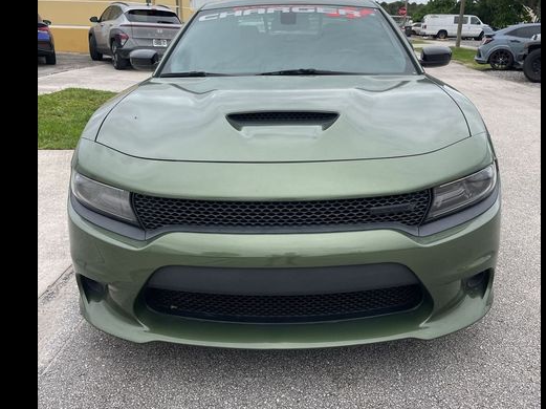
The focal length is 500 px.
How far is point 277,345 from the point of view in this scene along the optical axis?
1776 millimetres

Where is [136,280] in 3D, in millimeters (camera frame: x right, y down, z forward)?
(-484, 270, 1789)

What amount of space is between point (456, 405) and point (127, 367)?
1342mm

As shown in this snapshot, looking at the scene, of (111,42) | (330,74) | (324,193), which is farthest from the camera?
(111,42)

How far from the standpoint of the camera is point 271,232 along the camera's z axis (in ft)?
5.56

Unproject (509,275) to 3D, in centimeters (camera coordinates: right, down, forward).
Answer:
(137, 41, 284)

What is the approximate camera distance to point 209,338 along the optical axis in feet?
5.98

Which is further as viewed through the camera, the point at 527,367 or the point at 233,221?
the point at 527,367

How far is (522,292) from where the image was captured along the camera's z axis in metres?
2.65

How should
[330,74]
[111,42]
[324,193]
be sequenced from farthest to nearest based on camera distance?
[111,42] > [330,74] > [324,193]

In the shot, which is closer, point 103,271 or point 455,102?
point 103,271

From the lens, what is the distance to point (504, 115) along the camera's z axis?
7941 millimetres

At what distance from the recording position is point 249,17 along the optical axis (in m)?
3.21

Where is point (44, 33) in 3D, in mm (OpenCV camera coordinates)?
(-5931, -4453, 13060)

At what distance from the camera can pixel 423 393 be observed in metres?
1.94

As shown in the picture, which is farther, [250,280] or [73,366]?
[73,366]

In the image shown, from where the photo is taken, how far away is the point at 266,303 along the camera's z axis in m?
1.86

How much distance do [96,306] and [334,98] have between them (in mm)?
1318

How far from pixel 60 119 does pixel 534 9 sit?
34645 millimetres

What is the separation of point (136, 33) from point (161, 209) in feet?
38.7

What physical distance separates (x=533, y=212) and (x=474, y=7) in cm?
4717

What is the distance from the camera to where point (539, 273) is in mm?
2852

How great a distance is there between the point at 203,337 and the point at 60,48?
1949cm
